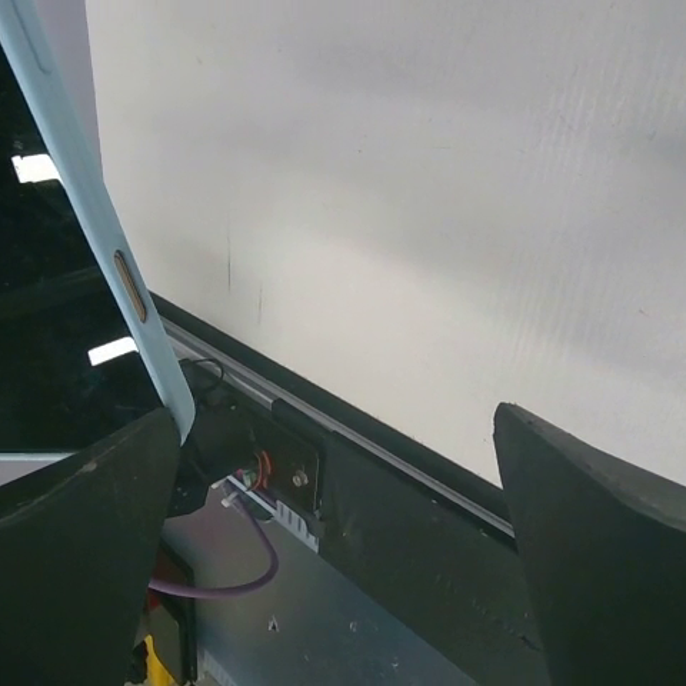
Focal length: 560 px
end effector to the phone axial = 0.010 meters
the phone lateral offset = Left by 0.079 meters
